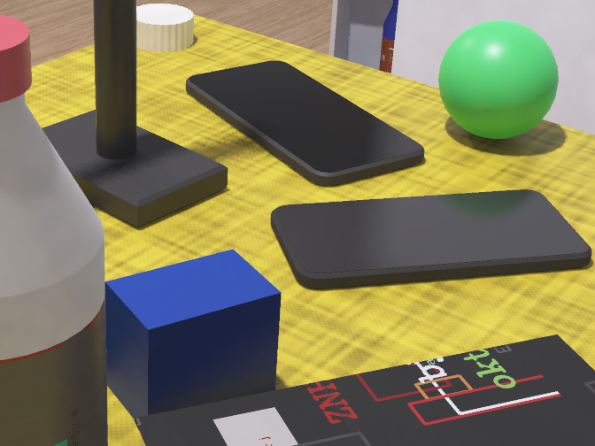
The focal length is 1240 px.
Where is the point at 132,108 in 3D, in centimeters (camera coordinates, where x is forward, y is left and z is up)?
(61.7, 8.3, 5.7)

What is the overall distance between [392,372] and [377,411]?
0.03 metres

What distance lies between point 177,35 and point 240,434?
42.0 centimetres

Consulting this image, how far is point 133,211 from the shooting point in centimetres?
59.0

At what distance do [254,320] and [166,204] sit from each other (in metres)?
0.16

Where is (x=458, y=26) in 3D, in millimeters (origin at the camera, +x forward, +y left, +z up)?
(1134, -147, 179)

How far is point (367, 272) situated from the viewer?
21.94 inches

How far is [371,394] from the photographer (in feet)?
1.51

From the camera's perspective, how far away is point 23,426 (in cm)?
31.9

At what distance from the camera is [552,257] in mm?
579

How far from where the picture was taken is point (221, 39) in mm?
829

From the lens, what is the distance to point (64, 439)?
330 mm

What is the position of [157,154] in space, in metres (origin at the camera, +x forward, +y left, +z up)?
(0.634, 0.072, 0.035)

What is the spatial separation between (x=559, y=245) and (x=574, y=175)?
0.322 feet

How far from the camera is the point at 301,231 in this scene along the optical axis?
0.58 m

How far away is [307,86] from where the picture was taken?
744 millimetres

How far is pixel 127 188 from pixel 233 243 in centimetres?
6.0
